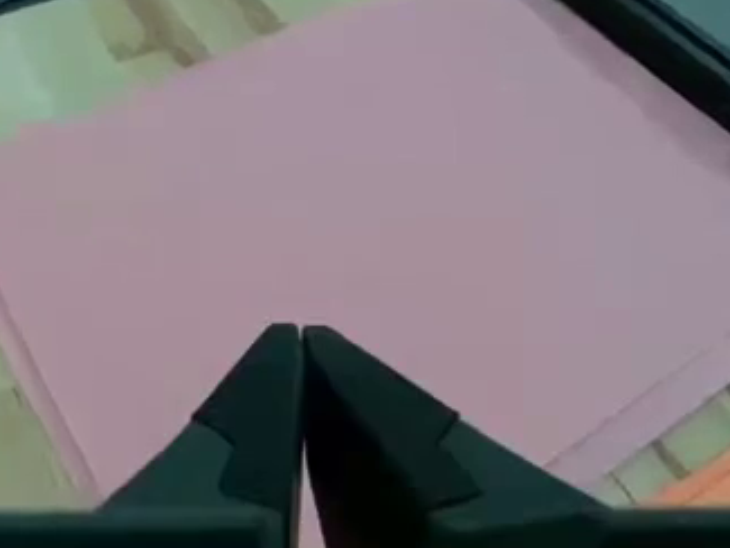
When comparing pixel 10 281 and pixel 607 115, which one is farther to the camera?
pixel 607 115

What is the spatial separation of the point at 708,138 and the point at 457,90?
0.371 ft

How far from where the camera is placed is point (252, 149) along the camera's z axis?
325 mm

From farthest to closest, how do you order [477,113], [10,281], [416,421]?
[477,113], [10,281], [416,421]

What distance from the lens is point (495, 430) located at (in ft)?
0.887

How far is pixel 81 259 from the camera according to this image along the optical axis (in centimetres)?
28.3

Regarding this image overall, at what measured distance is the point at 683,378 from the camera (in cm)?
29.1

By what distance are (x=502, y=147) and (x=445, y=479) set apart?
29.2 cm

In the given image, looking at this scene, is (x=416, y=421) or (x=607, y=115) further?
(x=607, y=115)

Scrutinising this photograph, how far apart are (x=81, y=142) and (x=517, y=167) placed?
19.5 cm

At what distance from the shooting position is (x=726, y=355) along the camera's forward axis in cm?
29.8

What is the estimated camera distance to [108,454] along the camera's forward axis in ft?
0.802

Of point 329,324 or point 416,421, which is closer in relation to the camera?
point 416,421

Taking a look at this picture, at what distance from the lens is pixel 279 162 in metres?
0.323

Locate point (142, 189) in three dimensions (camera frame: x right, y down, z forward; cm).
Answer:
(-9.6, -3.6, 30.5)

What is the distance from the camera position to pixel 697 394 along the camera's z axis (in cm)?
28.8

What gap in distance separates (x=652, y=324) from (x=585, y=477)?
0.230 ft

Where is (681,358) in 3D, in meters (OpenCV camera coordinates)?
(0.114, 0.031, 0.295)

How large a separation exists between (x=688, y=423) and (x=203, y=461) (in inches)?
10.03

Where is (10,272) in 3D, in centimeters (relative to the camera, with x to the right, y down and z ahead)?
(-14.2, 0.0, 27.4)

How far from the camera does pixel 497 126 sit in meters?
0.350

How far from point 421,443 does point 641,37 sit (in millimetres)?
359

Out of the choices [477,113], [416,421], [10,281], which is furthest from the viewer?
[477,113]
